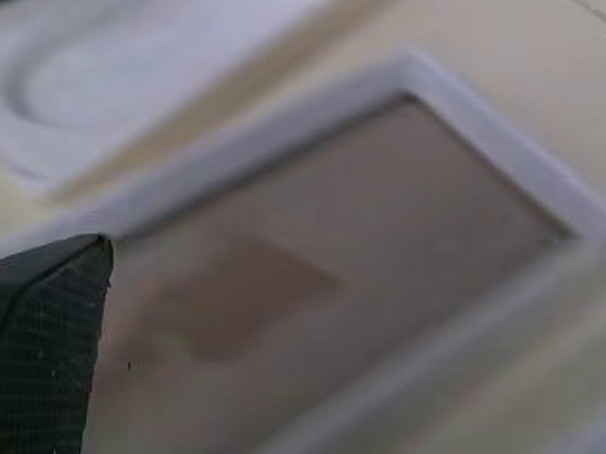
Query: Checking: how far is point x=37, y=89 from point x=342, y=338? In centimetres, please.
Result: 14.6
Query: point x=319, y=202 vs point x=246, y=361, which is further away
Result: point x=319, y=202
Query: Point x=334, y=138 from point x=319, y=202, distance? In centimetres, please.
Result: 2.6
